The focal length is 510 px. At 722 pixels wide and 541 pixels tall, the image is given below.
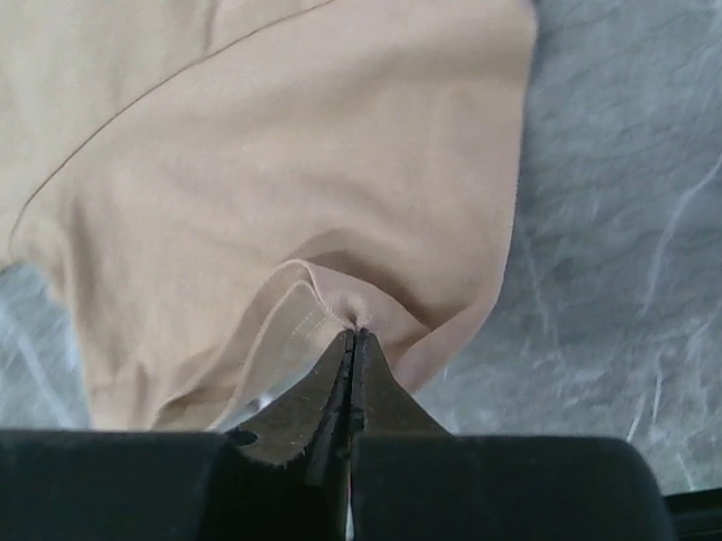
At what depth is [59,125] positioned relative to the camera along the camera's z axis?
0.19 meters

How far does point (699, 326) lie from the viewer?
0.18m

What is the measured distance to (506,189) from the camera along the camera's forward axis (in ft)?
0.56

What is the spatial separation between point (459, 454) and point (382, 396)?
2.53 inches

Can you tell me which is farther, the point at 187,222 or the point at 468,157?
the point at 187,222

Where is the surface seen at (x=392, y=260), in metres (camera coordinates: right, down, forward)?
(0.011, -0.004, 0.182)

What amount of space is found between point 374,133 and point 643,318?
116 millimetres

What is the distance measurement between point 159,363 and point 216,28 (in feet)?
0.42

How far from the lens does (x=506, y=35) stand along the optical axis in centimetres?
15.9

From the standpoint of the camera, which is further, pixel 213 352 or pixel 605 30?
pixel 213 352

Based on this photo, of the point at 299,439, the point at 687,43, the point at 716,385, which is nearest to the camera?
the point at 299,439

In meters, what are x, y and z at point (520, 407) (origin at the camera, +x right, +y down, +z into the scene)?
(0.062, 0.053, 0.195)

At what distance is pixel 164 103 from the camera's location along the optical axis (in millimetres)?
183

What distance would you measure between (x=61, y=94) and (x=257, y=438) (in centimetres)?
16.9

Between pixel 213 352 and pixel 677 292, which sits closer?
pixel 677 292

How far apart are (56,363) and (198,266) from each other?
80 millimetres

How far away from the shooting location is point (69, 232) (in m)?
0.20

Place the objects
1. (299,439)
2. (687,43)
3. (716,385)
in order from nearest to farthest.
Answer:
(299,439), (687,43), (716,385)

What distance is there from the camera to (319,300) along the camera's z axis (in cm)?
17.5

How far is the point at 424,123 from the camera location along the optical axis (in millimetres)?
171

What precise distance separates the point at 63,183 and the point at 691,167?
8.78 inches

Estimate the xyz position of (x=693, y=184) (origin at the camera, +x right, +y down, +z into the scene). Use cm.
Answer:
(11.1, -2.9, 16.7)

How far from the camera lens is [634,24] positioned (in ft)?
0.52
